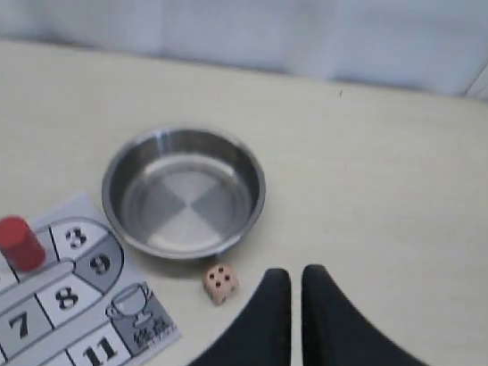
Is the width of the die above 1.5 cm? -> Yes.
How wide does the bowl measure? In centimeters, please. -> 17.9 cm.
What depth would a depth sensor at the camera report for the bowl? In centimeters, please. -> 54.9 cm.
